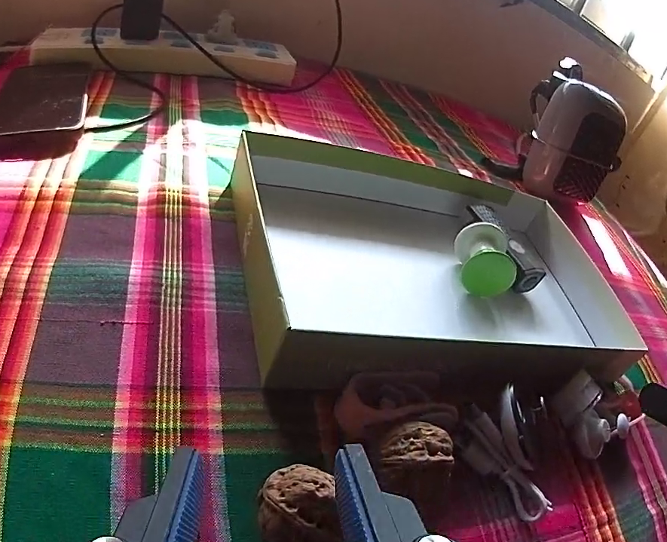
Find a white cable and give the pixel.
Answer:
(488, 445)

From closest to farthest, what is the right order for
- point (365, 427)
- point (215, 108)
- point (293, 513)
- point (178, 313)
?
point (293, 513), point (365, 427), point (178, 313), point (215, 108)

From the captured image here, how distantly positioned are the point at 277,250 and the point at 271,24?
0.393 metres

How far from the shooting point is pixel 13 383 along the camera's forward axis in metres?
0.137

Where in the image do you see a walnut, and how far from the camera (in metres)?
[297, 507], 0.120 metres

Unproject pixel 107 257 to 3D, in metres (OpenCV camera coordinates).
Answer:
(-0.104, -0.009, 0.199)

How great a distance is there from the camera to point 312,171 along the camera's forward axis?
28.0 cm

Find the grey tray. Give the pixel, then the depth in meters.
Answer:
(425, 348), 0.175 meters

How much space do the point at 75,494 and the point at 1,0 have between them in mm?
543

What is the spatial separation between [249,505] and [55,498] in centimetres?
6.5

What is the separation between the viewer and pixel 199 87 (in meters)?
0.381

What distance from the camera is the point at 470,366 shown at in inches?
7.60

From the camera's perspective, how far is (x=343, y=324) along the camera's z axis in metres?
0.213

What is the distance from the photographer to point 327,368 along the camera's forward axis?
170mm

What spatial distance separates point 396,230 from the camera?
0.948ft

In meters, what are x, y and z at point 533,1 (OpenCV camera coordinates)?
(0.293, -0.388, 0.534)

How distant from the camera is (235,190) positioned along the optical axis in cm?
24.8

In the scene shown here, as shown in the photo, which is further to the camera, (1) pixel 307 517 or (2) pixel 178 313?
(2) pixel 178 313

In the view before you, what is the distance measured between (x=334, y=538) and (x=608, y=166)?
0.479m

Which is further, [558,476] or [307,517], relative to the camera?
[558,476]
